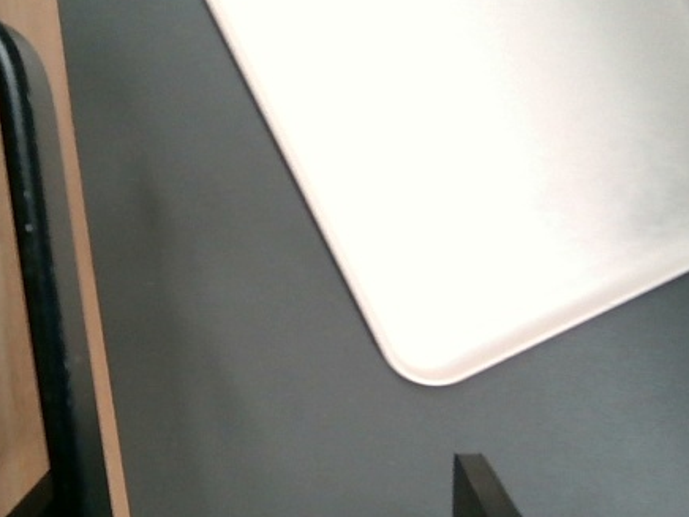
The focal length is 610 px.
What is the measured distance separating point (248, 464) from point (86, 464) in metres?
0.29

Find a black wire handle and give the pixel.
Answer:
(32, 272)

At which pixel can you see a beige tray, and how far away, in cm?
(471,111), 37.9 cm

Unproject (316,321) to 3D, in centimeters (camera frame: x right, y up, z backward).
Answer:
(-1.8, -4.0, -39.0)

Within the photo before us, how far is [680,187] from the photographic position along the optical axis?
0.39 m

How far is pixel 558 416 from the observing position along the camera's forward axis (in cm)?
39.8

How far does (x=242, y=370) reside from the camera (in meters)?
0.39

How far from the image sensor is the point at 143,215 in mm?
383

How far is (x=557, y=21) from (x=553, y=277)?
0.513 ft

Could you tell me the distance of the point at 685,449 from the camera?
1.313ft

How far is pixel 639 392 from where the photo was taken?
0.40 m

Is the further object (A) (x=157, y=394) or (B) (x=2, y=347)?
(A) (x=157, y=394)

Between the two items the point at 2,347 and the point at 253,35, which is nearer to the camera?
the point at 2,347

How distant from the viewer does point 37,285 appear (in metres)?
0.12

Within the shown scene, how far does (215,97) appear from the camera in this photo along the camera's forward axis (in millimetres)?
377

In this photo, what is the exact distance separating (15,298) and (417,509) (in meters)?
0.31

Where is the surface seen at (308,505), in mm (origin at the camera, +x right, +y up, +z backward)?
(-24, -163, -400)

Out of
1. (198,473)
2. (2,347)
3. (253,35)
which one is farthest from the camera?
(198,473)

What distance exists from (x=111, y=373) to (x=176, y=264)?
0.09 meters
